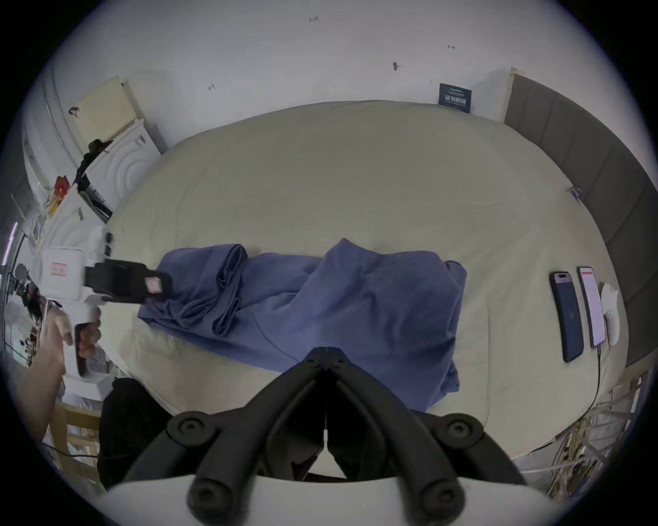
From this vantage point, how far off is the point at column 465, row 373?
154 mm.
The point at column 211, row 125 — depth?
882 mm.
Which object, the point at column 198, row 119 or the point at column 427, row 397, has more distance to the camera?
The point at column 198, row 119.
What's the depth of the point at column 457, row 133 in this frame?
418 mm.
By what amount is the point at column 436, row 224 deeper than the point at column 358, row 301?
96 mm.
